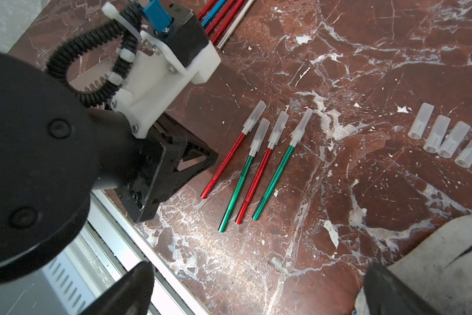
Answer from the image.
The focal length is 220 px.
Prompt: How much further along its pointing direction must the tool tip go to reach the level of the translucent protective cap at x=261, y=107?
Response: It's 217 mm.

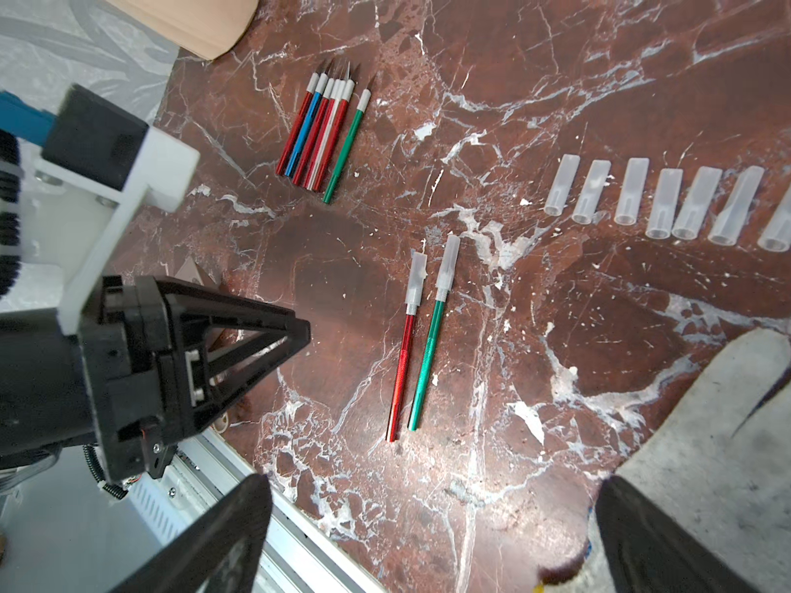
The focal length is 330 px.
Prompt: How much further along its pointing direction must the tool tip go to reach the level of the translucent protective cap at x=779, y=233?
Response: It's 109 mm.

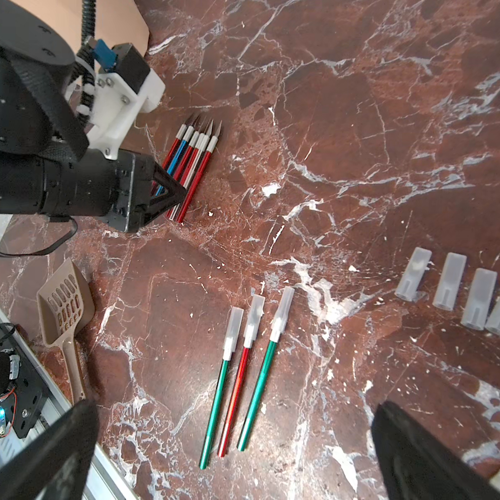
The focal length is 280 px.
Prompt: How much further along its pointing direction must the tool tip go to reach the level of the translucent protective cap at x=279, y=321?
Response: It's 143 mm.

